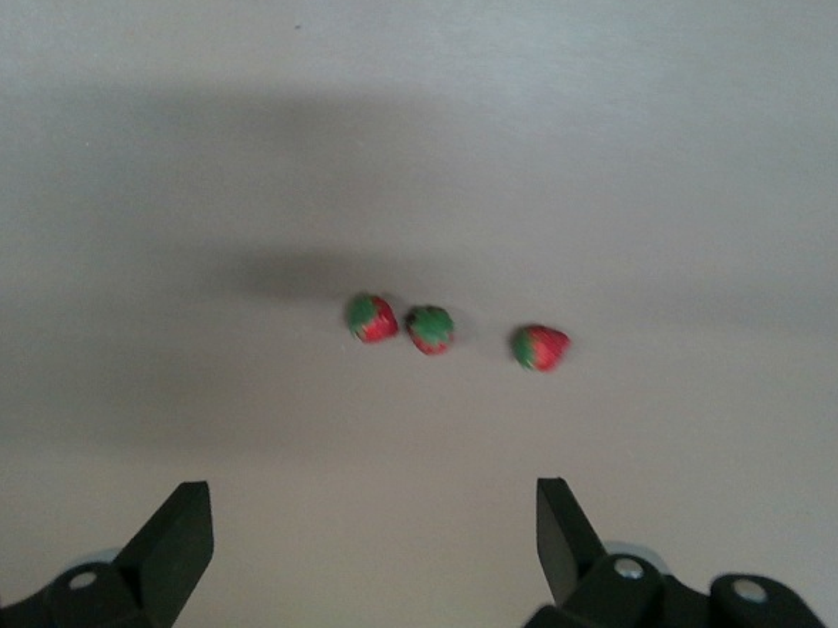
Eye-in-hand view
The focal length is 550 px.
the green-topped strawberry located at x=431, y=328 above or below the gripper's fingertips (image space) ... above
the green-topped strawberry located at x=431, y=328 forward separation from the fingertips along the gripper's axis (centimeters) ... 21
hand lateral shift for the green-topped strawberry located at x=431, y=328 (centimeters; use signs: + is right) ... +3
